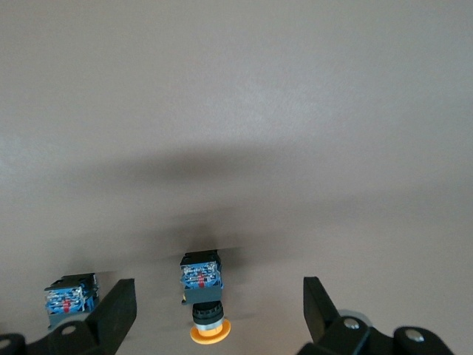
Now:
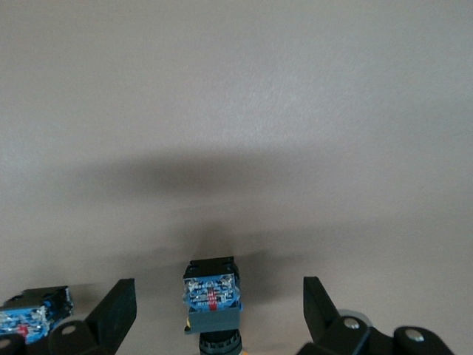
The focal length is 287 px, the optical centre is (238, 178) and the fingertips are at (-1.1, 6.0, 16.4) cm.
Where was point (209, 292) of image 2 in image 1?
[198, 274]
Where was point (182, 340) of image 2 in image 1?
[180, 309]
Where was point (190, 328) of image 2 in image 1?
[185, 300]
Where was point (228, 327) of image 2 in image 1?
[213, 299]
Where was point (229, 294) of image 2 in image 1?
[213, 276]
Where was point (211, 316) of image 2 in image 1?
[200, 292]
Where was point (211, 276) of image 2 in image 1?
[200, 264]
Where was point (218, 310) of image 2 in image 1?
[205, 287]
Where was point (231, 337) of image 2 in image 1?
[215, 306]
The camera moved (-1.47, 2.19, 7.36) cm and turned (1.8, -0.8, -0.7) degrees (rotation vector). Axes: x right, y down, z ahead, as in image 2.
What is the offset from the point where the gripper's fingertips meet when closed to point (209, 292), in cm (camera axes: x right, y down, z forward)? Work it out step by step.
Match in image 1: (198, 274)
Lens distortion: small
With the camera's turn undone = (198, 274) rotated by (-1.8, 0.8, 0.7) degrees = (200, 283)
Shift in x = 200 - 209 = -9 px, too small to triangulate
Depth by eye: about 18.2 cm
Right of the camera = (x - centre x) * depth / focal length = (209 - 238) * 18.2 / 287 = -1.8 cm
Down from the camera = (y - centre y) * depth / focal length = (292 - 178) * 18.2 / 287 = 7.2 cm
Offset = (right, down, depth) - fingertips = (-1.8, 7.2, 18.2) - (-1.1, 6.0, 16.4) = (-0.7, 1.2, 1.8) cm
Between the fingers? no
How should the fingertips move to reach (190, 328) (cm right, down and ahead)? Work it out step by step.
Match in image 1: (185, 300)
Lens distortion: small
With the camera's turn undone = (185, 300) rotated by (-1.8, 0.8, 0.7) degrees = (187, 310)
Shift in y = 310 - 328 = -18 px
Pixels from centre = 310 - 178 = 132 px
Depth = (focal length * move down - pixels from centre * move ahead) / shift = (287 * 2.19 - 132 * 7.36) / (-18) = (628.53 - 971.52) / (-18) = -342.99 / (-18) = 19.1 cm
Right of the camera = (x - centre x) * depth / focal length = (190 - 238) * 19.1 / 287 = -3.2 cm
Down from the camera = (y - centre y) * depth / focal length = (328 - 178) * 19.1 / 287 = 10.0 cm
Offset = (right, down, depth) - fingertips = (-3.2, 10.0, 19.1) - (-1.1, 6.0, 16.4) = (-2.1, 4.0, 2.7) cm
Between the fingers? no
